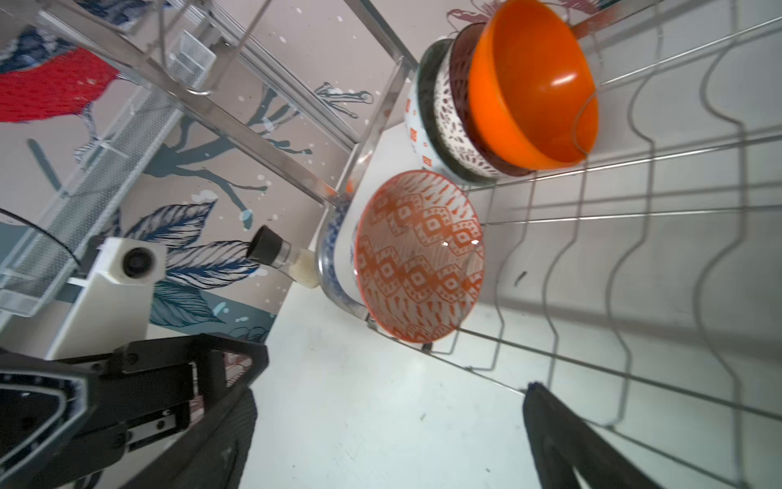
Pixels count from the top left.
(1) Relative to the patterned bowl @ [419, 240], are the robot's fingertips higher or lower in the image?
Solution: lower
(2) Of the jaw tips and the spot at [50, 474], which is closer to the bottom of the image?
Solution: the spot at [50, 474]
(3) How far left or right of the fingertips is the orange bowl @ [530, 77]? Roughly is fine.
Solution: right 11 centimeters
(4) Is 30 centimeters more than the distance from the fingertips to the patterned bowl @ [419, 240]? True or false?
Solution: true
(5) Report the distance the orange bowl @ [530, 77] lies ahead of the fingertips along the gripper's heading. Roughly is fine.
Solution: roughly 18 centimeters
